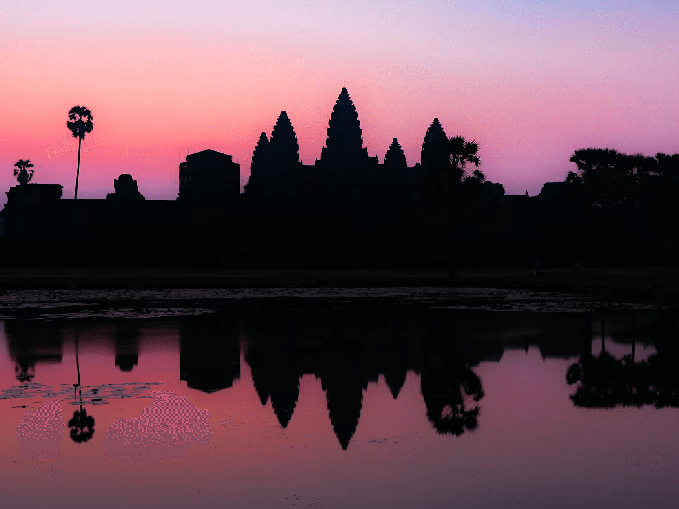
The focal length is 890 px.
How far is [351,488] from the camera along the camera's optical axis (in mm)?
7274

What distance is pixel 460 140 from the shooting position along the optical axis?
183ft

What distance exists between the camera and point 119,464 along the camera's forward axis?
8010mm

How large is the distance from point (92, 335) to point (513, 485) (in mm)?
13151

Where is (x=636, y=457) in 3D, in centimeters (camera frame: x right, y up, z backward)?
(272, -186, -819)

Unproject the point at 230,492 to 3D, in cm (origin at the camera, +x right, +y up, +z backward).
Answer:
(-86, -189, -712)

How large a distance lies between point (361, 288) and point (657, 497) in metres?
31.6

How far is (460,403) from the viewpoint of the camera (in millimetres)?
10990

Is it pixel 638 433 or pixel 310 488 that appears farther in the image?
pixel 638 433

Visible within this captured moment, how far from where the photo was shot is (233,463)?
8056mm

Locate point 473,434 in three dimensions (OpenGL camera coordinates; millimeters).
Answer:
(1387, -1865, -9264)

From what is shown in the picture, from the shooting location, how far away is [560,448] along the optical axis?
8.59 metres

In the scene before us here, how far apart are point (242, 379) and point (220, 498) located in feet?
19.7

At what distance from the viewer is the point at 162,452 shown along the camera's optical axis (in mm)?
8505

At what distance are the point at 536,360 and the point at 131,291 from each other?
978 inches

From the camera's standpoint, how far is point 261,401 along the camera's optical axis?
11.2m

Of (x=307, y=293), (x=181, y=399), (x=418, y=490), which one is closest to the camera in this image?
(x=418, y=490)

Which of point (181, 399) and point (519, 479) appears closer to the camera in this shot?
point (519, 479)

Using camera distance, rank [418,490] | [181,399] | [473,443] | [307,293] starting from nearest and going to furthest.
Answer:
[418,490] < [473,443] < [181,399] < [307,293]

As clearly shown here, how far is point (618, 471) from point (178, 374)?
24.5 feet

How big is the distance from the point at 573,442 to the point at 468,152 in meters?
48.0

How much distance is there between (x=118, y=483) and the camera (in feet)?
24.2

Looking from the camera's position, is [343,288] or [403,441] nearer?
[403,441]
